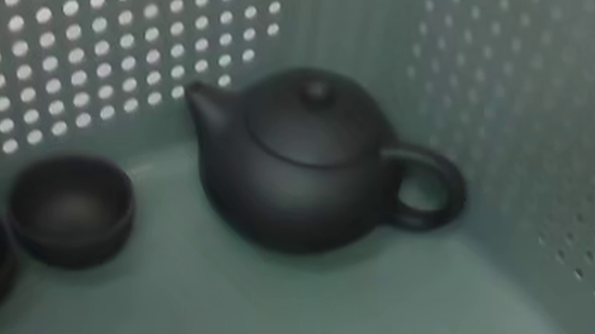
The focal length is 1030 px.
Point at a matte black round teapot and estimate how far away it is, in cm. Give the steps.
Location: (306, 164)
Opposite edges: (202, 174), (415, 146)
Size in pixels = √((415 − 202)² + (174 − 146)²) = 215 px
Actual size ≈ 8.4 cm
Distance from the camera = focal length × actual size / size in pixels = 1030 × 8.4 / 215 = 40.2 cm
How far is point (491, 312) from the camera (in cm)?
41.2
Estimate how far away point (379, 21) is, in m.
0.413
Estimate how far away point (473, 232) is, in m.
0.427
